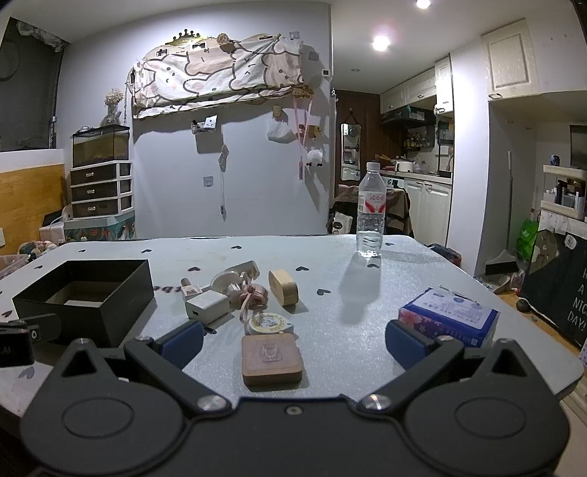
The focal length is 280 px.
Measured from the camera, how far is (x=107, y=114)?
1.236 meters

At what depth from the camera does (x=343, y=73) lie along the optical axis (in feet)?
8.654

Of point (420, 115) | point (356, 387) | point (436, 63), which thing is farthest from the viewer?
point (420, 115)

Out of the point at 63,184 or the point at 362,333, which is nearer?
the point at 362,333

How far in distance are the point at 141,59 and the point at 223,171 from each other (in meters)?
0.895

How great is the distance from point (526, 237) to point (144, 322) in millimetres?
2097

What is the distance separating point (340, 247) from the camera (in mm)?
730

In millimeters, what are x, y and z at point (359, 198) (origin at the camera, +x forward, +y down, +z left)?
(655, -96, -158)

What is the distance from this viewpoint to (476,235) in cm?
163.6

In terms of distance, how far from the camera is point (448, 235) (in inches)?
78.72

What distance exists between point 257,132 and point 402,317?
1319 mm

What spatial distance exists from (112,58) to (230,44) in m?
0.761

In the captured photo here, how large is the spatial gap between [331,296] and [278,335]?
6.33 inches

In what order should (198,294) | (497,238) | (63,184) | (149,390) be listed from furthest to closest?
(497,238) > (63,184) > (198,294) > (149,390)

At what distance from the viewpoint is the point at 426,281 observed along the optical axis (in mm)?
514

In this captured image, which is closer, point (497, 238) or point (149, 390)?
point (149, 390)

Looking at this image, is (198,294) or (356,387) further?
(198,294)

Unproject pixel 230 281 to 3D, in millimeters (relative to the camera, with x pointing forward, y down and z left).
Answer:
(441, 69, 101)

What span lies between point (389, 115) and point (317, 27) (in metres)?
2.169

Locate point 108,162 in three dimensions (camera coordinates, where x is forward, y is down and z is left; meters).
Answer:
(1.172, -0.396, 0.939)

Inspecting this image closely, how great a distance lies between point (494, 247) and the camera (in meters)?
1.592

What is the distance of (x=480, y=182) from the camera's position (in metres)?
1.568

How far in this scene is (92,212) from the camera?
1211 millimetres
